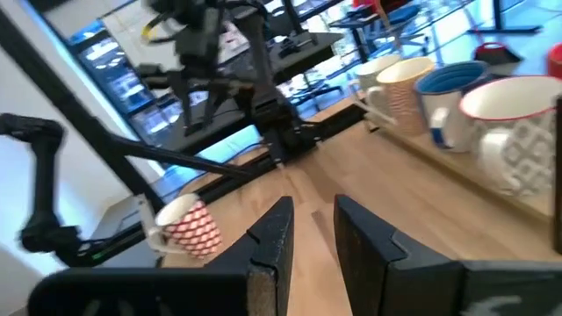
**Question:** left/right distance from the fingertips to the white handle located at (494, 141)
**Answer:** For the white handle located at (494, 141): 17.9 cm right.

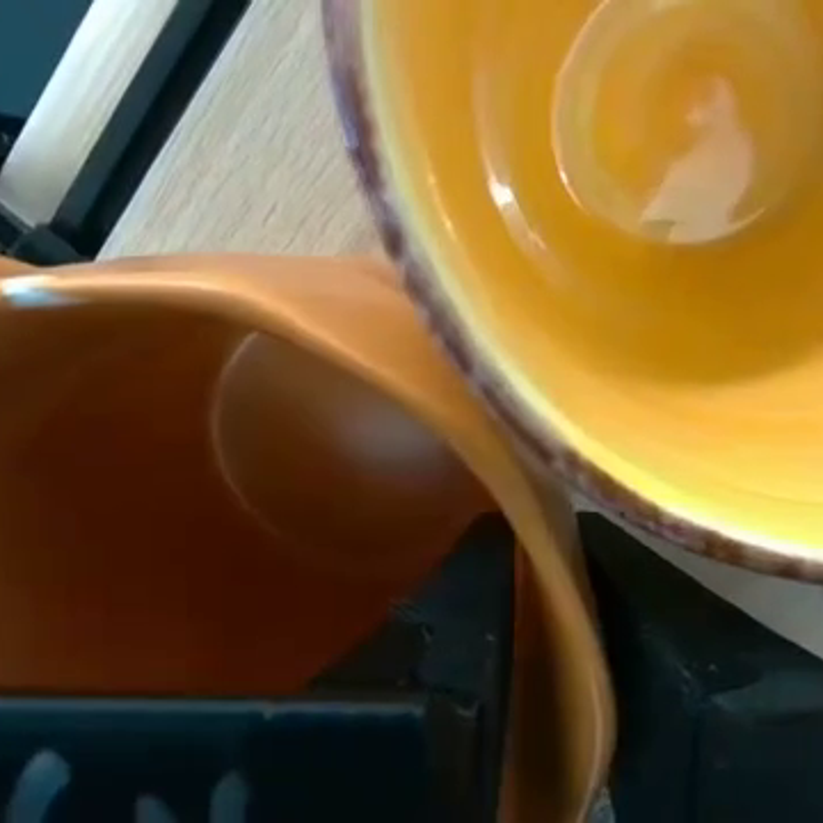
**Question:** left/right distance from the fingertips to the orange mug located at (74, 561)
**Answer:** For the orange mug located at (74, 561): 7.8 cm left.

